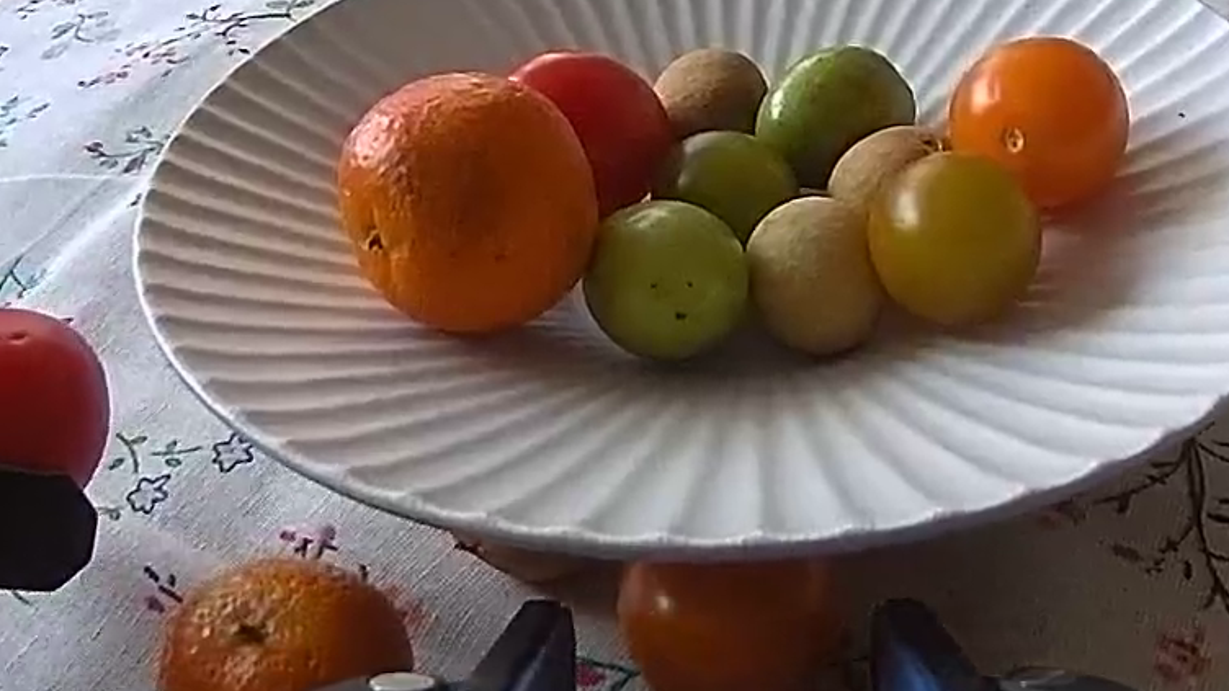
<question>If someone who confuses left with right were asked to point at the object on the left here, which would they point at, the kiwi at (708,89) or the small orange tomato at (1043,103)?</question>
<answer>the small orange tomato</answer>
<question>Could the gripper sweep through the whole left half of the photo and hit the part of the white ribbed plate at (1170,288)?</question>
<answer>no</answer>
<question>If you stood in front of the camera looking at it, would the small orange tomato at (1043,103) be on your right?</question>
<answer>no</answer>
